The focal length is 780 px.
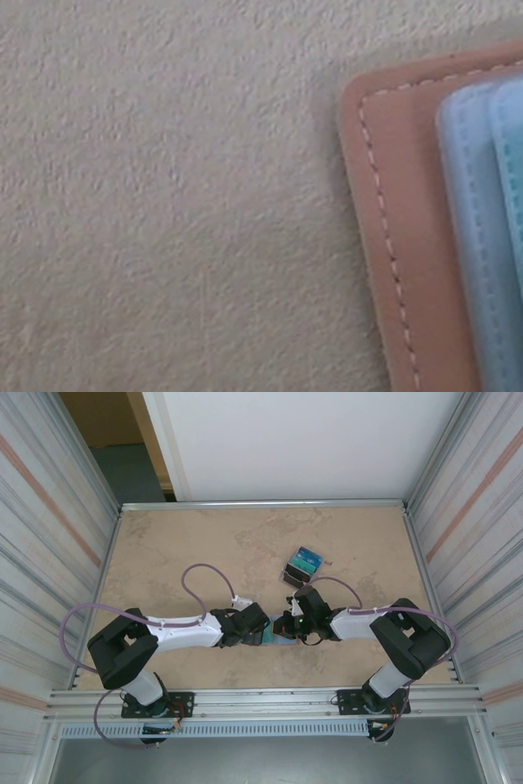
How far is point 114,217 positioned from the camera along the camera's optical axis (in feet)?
0.354

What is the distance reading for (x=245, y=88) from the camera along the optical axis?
10.9 cm

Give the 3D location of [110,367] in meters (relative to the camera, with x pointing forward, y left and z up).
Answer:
(0.107, 0.021, -0.024)

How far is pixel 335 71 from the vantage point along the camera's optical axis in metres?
0.109

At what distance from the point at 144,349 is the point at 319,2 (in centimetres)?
5.4

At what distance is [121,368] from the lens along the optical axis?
0.107 m

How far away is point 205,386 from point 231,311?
1.1 centimetres

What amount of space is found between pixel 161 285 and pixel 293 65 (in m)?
0.035

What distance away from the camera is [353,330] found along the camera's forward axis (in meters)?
0.107

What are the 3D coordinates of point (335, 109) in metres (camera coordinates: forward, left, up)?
(0.109, -0.010, 0.012)

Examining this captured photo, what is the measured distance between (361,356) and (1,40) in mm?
67

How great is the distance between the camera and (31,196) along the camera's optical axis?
10.8cm

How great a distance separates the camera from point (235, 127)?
0.356 ft

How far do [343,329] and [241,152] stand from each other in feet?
0.091

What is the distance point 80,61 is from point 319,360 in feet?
0.175

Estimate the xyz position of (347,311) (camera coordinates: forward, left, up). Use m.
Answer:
(0.107, -0.012, -0.016)

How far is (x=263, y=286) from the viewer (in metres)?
0.107

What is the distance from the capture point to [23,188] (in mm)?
108
